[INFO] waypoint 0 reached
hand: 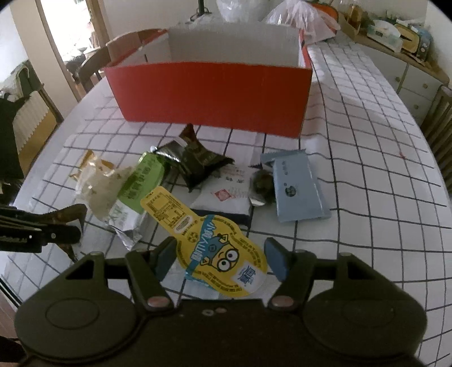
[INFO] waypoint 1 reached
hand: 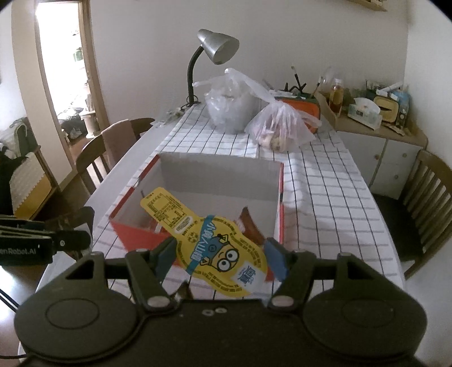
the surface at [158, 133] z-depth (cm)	82.1
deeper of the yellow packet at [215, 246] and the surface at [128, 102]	surface at [128, 102]
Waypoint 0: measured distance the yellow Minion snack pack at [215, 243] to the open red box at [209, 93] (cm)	18.3
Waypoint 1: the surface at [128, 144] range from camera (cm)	89.7
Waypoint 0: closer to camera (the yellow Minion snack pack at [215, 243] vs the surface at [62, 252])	yellow Minion snack pack at [215, 243]
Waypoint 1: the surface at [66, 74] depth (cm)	201.8
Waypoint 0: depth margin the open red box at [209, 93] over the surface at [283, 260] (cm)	14.3
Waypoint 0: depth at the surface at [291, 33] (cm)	29.5
